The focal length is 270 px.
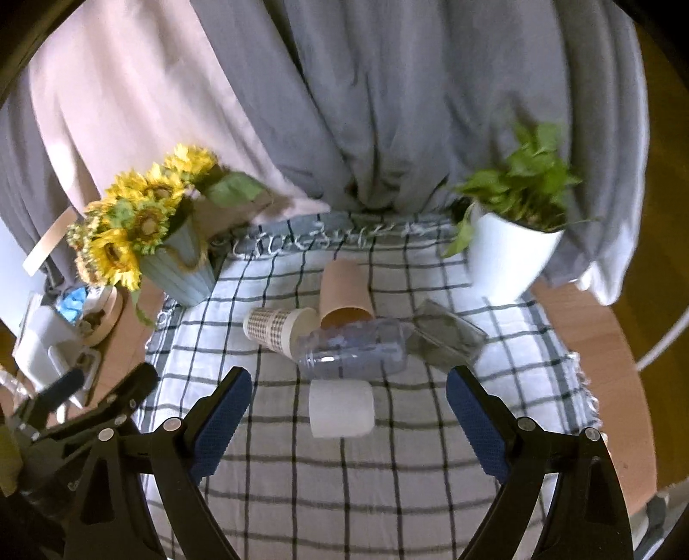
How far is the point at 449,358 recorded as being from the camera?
0.917 feet

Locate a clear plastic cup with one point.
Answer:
[352, 348]

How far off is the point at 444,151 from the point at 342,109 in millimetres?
172

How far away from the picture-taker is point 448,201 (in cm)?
44.7

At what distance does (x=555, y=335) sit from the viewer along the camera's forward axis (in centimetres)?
29.6

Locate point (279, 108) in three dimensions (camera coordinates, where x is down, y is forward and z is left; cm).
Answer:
(-27.9, 31.9, 10.1)

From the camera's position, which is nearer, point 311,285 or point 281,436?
point 281,436

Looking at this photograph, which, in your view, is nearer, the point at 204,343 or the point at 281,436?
the point at 281,436

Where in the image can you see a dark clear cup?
(448, 337)

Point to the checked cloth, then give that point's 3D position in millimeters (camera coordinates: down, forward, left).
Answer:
[387, 465], at (188, 242, -45)

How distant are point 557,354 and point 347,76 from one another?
1.630 ft

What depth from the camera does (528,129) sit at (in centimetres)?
25.1

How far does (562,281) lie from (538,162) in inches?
10.16

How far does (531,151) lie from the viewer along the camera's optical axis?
9.20 inches

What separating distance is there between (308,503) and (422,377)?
20.5 cm

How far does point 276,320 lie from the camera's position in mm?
316

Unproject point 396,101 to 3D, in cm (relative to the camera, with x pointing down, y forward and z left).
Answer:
(-26.1, 28.5, -6.8)

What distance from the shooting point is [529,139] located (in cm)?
22.6

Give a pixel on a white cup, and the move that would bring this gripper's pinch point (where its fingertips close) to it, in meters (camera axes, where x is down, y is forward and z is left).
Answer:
(340,408), offset (0.075, 0.111, 0.006)

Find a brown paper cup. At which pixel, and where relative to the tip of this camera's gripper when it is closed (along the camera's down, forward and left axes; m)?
(344,292), offset (-0.038, 0.194, 0.003)

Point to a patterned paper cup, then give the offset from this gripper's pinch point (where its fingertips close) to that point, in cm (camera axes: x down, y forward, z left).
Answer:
(280,329), offset (0.6, 17.8, 8.0)

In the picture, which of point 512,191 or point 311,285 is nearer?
point 512,191

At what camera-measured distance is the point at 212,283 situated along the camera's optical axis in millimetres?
452
